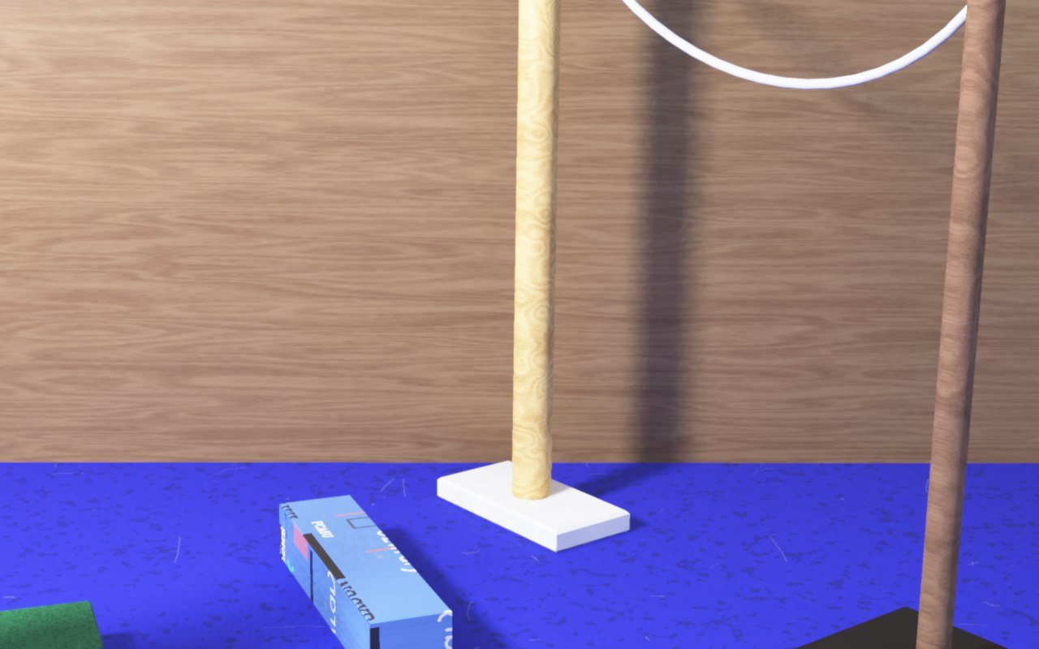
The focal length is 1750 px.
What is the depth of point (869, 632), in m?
0.958
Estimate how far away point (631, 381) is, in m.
1.255
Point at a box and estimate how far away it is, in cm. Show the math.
Location: (359, 578)
Edges: (322, 614), (396, 549)
Size in the image = sqrt((396 - 322)^2 + (614 - 549)^2) = 98 px
True size: about 5.6 cm
Distance = focal length * true size / size in the image = 1750 * 5.6 / 98 = 100.0 cm
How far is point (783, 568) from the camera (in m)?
1.083
